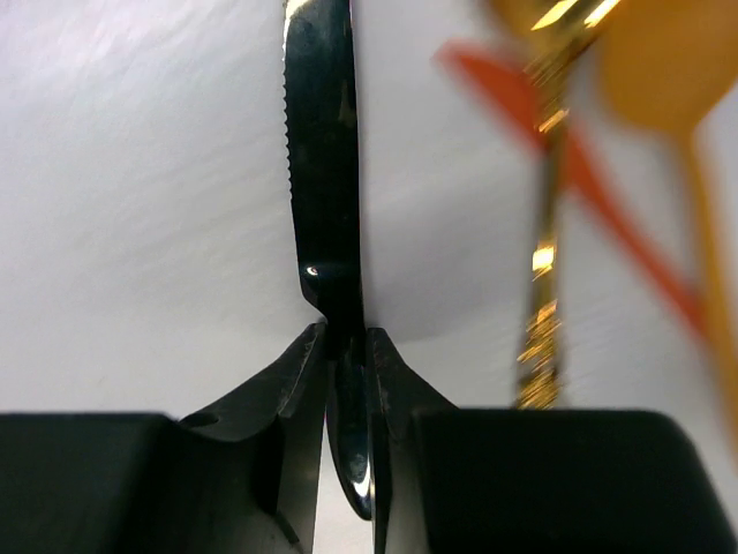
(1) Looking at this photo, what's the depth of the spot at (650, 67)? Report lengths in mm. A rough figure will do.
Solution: 102 mm.
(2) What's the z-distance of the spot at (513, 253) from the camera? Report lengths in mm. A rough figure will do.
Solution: 133 mm.
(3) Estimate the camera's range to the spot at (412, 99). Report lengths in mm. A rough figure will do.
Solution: 115 mm.
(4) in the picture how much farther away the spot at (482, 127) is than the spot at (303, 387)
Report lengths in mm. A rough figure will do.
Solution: 25 mm.
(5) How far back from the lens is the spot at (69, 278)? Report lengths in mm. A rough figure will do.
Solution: 137 mm.
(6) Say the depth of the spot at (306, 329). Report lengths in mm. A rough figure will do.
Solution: 138 mm.
